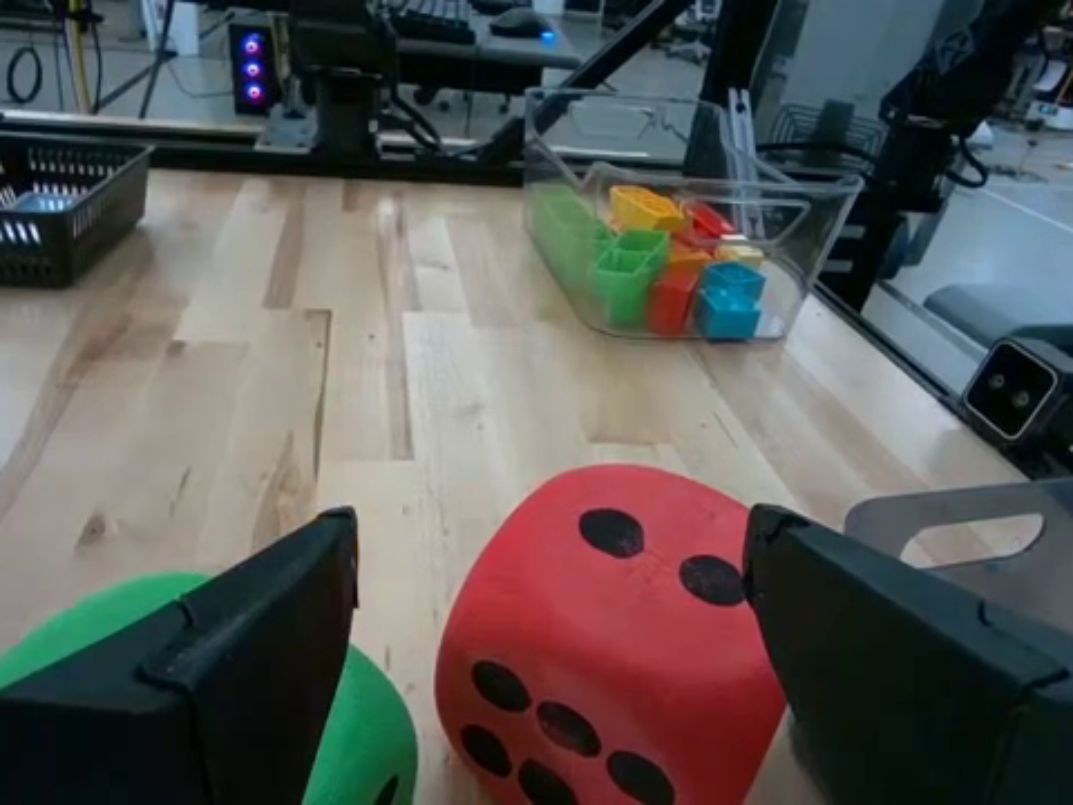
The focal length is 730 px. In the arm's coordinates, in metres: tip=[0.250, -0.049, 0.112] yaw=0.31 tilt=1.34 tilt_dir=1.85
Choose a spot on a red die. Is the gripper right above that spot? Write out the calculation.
Red die: at (611, 696)
Spot straight below the gripper: below the picture
Error right in the picture ≈ 0.022 m
Error up in the picture ≈ 0.015 m
Picture right, in the arm's axes = (cos(yaw), sin(yaw)) = (cos(0.31), sin(0.31)) = (0.952, 0.305)
Picture up, in the arm's axes = (-sin(yaw), cos(yaw)) = (-0.305, 0.952)
Move = error right × picture right + error up × picture up = 0.022 × (0.952, 0.305) + 0.015 × (-0.305, 0.952) = (0.016, 0.021) m
Goal = tip + move = (0.250, -0.049) + (0.016, 0.021) = (0.266, -0.028) m
Distance to move = √(0.016² + 0.021²) = 0.026 m
Lined up (within 0.02 m)? 0.026 ≥ 0.02, so no
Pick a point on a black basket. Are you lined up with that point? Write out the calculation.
Black basket: at (16, 211)
Spot straight below the gripper: below the picture
Error right in the picture ≈ -0.275 m
Error up in the picture ≈ 0.324 m
Picture right, in the arm's axes = (cos(yaw), sin(yaw)) = (cos(0.31), sin(0.31)) = (0.952, 0.305)
Picture up, in the arm's axes = (-sin(yaw), cos(yaw)) = (-0.305, 0.952)
Move = error right × picture right + error up × picture up = -0.275 × (0.952, 0.305) + 0.324 × (-0.305, 0.952) = (-0.361, 0.225) m
Goal = tip + move = (0.250, -0.049) + (-0.361, 0.225) = (-0.111, 0.176) m
Distance to move = √((-0.361)² + 0.225²) = 0.425 m
Lined up (within 0.02 m)? 0.425 ≥ 0.02, so no
